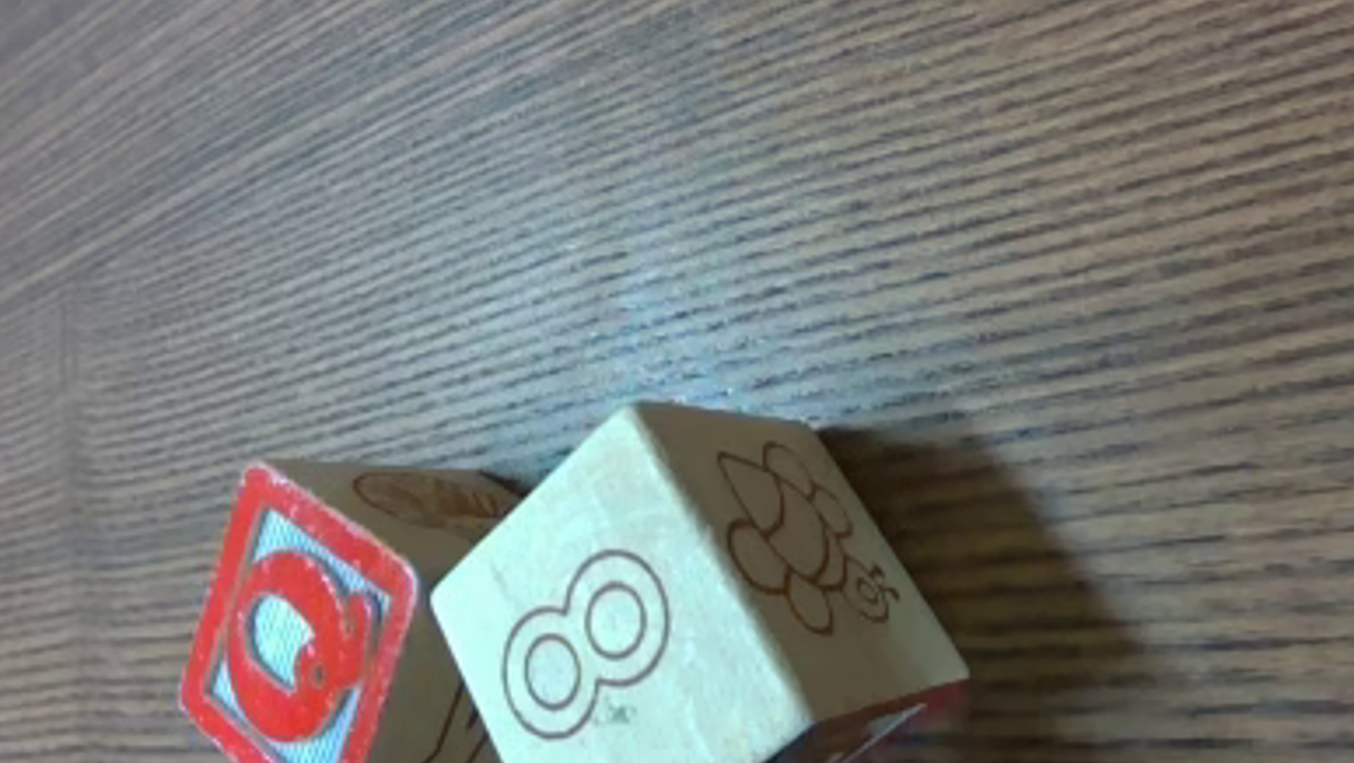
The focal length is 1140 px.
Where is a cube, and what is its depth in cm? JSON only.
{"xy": [701, 638], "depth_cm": 8.6}
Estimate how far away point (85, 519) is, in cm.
18.8
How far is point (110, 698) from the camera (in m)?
0.18
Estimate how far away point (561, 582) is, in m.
0.09
